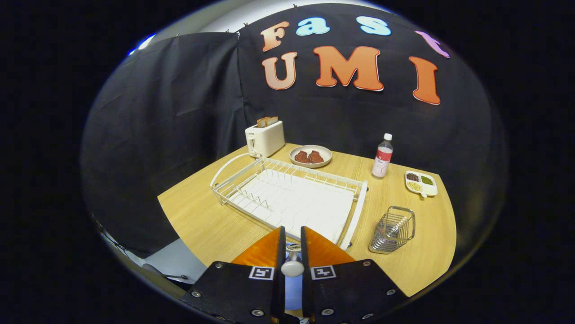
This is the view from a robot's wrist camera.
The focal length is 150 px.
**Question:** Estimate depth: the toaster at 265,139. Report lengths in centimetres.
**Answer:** approximately 61.5 centimetres

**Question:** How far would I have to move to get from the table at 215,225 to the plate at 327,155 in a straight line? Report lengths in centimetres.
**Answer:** approximately 54.8 centimetres

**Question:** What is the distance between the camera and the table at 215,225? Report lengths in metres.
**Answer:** approximately 0.338 metres

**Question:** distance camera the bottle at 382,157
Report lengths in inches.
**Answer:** approximately 17.5 inches

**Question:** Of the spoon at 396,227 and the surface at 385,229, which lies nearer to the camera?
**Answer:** the surface at 385,229

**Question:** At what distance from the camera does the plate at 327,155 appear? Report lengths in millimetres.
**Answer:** approximately 658 millimetres

